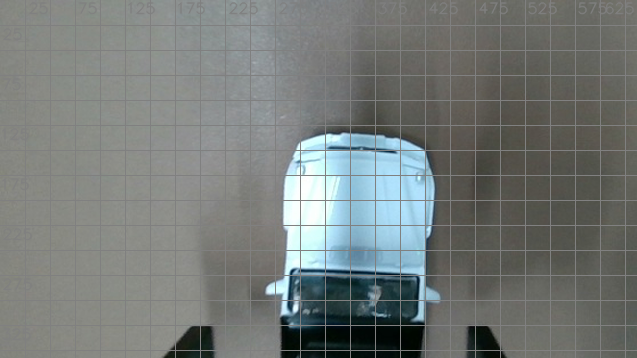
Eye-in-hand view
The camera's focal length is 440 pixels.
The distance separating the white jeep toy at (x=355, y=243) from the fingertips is 4 cm.
